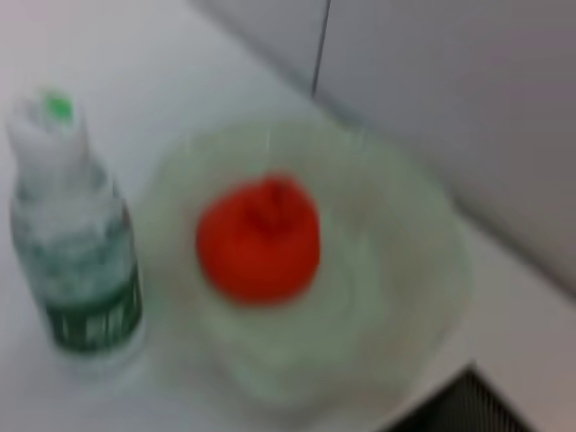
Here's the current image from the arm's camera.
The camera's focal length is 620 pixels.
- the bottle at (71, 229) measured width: 6 centimetres
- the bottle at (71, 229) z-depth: 30 centimetres
